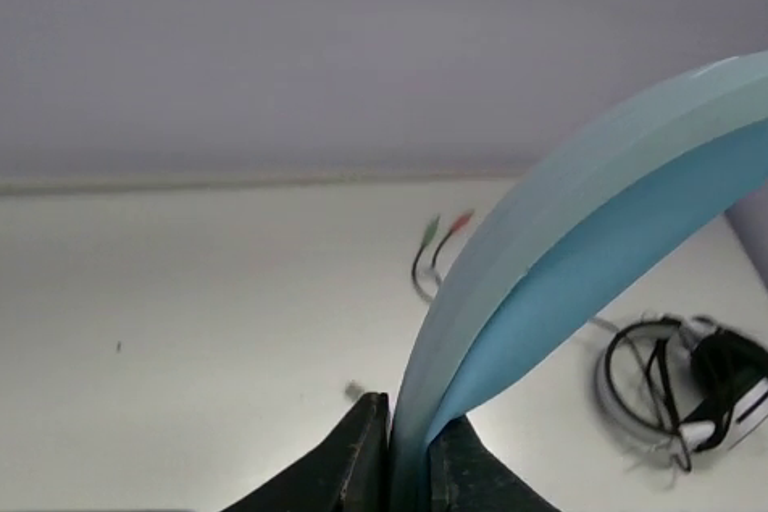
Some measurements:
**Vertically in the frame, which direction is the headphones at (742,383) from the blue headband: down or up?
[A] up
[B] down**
B

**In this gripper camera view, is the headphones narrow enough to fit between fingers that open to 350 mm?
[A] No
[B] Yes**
B

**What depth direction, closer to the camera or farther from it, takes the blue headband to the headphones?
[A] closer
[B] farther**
B

